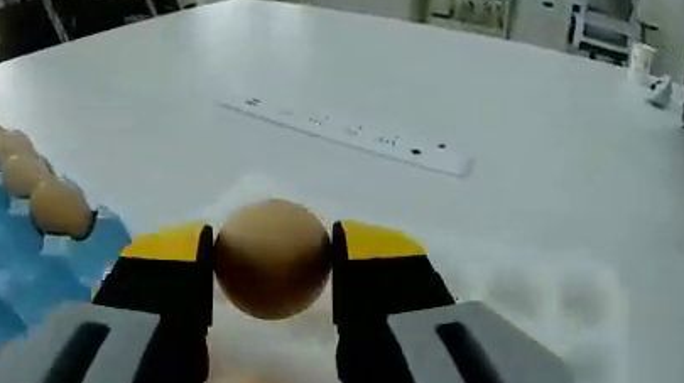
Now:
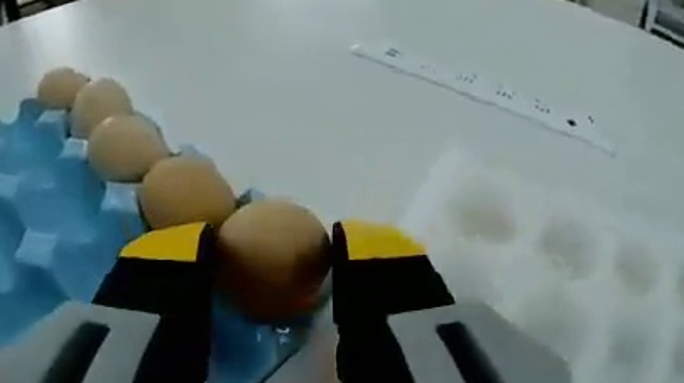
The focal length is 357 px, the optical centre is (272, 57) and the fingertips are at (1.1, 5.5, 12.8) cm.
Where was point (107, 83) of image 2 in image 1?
[19, 136]
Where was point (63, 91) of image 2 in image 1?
out of view
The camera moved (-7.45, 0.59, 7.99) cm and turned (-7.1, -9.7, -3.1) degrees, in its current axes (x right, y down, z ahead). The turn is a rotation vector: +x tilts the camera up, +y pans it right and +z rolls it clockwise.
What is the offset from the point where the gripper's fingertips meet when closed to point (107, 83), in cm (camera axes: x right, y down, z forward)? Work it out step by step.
In image 1: (19, 136)
Lens distortion: too large to triangulate
Estimated depth ≈ 20.3 cm
Right of the camera ≈ -10.2 cm
Down from the camera ≈ 1.6 cm
From the fingertips = (right, down, depth) − fingertips = (-10.2, 1.6, 20.3) − (1.1, 5.5, 12.8) = (-11.3, -3.9, 7.5) cm
Between the fingers? no
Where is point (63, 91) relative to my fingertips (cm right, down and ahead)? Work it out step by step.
In image 1: out of view, so can't triangulate
Estimated depth ≈ 21.3 cm
Right of the camera ≈ -14.3 cm
Down from the camera ≈ 2.3 cm
From the fingertips = (right, down, depth) − fingertips = (-14.3, 2.3, 21.3) − (1.1, 5.5, 12.8) = (-15.4, -3.2, 8.5) cm
Between the fingers? no
